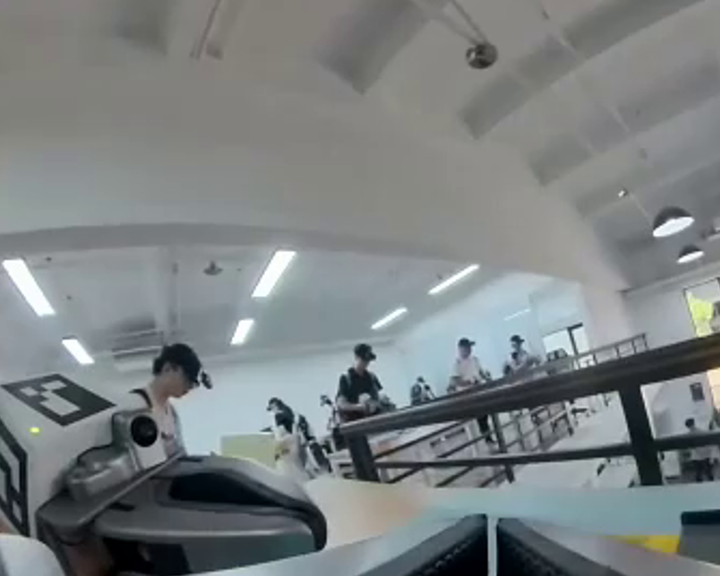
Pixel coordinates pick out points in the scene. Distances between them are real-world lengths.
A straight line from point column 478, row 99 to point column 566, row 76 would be 0.90 m long.
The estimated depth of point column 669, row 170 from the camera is 3.28 m.
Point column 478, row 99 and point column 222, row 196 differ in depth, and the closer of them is point column 222, row 196.
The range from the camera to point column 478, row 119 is 3.28 m.
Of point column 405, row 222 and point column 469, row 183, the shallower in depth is point column 405, row 222.
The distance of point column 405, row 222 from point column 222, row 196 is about 1.30 m.
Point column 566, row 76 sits 2.56 m from the camera.
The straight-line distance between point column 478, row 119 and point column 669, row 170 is 3.06 m.
